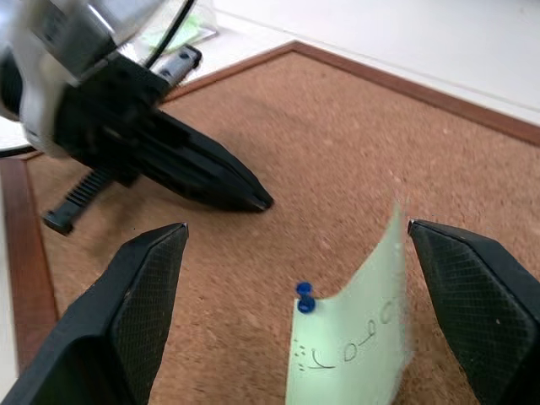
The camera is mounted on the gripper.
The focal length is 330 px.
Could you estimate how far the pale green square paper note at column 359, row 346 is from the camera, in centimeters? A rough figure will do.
12 centimeters
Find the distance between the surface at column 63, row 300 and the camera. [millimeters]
155 millimeters
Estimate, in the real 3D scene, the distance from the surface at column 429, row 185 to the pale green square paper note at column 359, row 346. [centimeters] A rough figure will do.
10 centimeters
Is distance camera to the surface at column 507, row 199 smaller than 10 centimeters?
No
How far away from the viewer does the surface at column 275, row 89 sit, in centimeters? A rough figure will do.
28 centimeters
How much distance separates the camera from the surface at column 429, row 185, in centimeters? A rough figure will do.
18 centimeters
